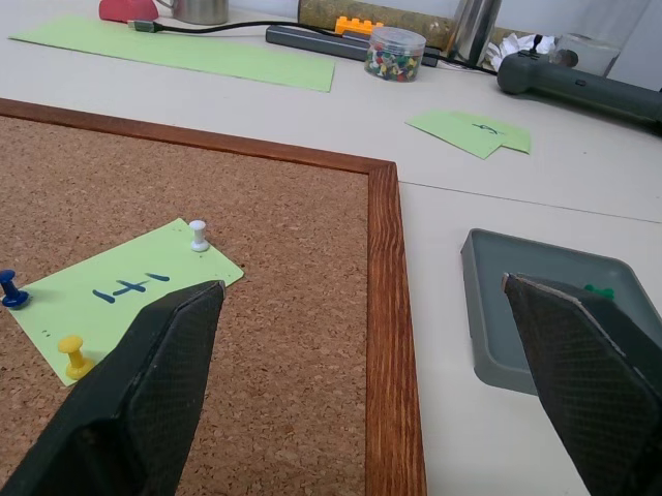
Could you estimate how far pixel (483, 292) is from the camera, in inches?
7.5 inches from the camera.
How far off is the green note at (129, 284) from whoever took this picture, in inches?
Approximately 6.3 inches.
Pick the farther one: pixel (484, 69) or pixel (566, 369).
Pixel (484, 69) is the farther one.
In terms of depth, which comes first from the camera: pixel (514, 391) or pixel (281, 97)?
Pixel (514, 391) sits closer.
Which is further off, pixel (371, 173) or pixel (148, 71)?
Pixel (148, 71), it's more distant.
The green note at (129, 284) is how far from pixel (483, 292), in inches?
Looks like 6.1 inches.
